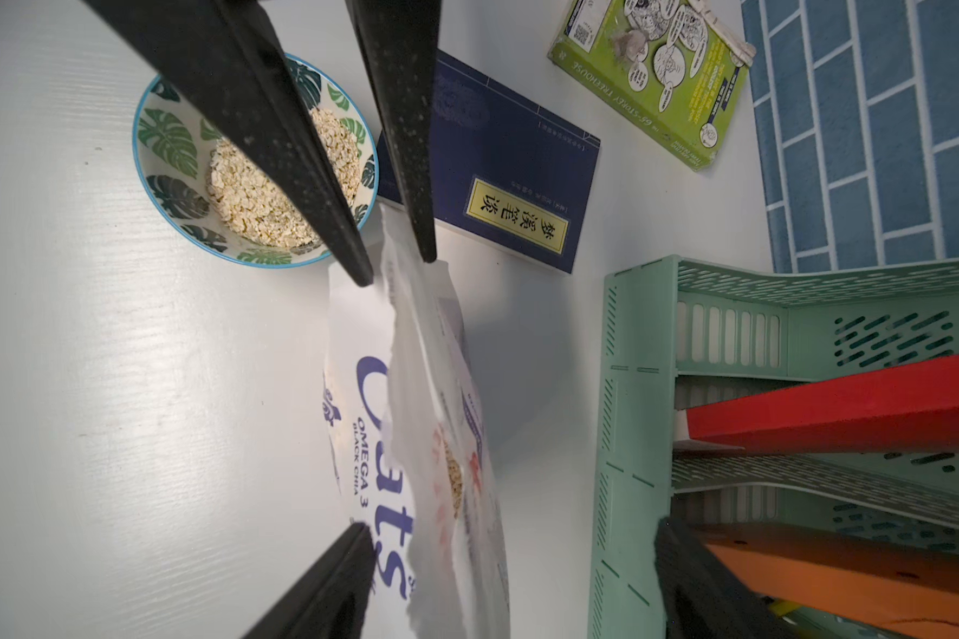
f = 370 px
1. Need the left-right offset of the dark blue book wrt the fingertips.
right by 0.4 cm
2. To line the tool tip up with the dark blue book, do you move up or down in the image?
up
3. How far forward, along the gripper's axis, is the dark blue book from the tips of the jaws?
29.7 cm
